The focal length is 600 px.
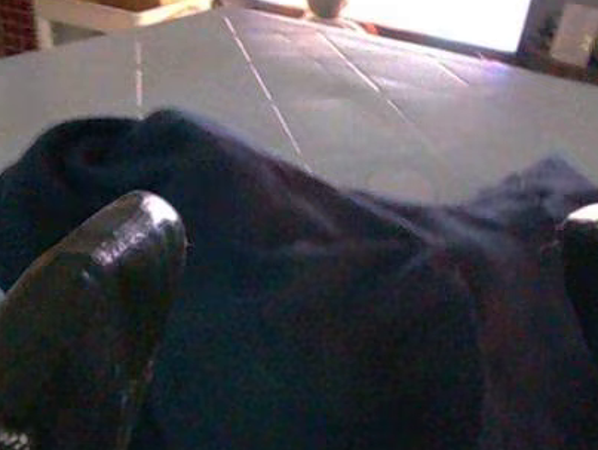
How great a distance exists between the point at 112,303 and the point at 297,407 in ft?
0.26

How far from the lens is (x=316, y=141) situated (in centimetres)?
41.6

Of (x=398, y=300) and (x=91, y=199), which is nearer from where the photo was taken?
(x=398, y=300)

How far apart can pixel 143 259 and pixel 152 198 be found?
0.060 ft

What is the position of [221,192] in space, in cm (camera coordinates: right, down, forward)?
(-2.6, -1.1, 20.3)

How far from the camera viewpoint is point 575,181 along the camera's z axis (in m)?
0.30

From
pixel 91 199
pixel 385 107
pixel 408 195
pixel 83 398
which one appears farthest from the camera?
pixel 385 107

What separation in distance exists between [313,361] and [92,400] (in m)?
0.08

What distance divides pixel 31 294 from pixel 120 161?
174mm

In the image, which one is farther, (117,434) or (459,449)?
(459,449)

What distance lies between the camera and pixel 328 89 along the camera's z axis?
1.680 feet

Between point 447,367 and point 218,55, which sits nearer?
point 447,367

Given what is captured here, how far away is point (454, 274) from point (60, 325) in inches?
4.75

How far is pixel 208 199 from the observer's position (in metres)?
0.20

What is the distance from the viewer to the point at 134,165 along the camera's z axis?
0.23 m

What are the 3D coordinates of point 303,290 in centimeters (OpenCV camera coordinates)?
(0.1, 1.8, 16.5)

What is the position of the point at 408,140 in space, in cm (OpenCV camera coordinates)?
(8.1, -6.3, 43.8)

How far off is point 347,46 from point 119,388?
610 millimetres

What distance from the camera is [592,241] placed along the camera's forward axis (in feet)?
0.30

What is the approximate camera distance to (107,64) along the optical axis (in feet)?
1.62

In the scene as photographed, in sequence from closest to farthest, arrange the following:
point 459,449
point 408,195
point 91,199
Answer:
1. point 459,449
2. point 91,199
3. point 408,195

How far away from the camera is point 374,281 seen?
0.17 metres

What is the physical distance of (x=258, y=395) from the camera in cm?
14.8
